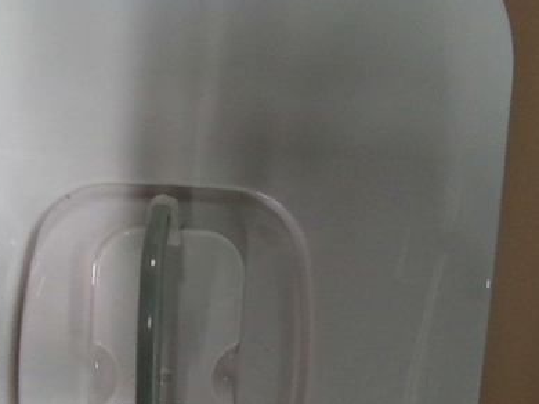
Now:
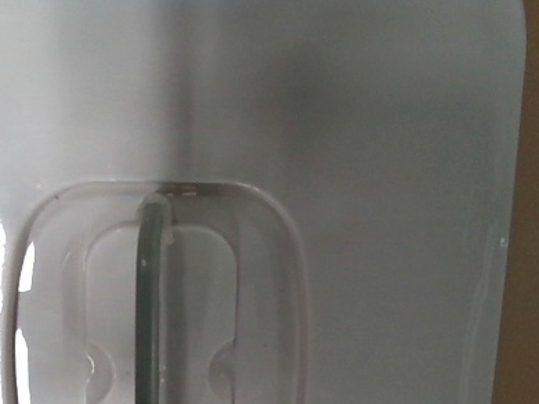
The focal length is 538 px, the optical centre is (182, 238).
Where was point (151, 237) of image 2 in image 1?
[157, 237]
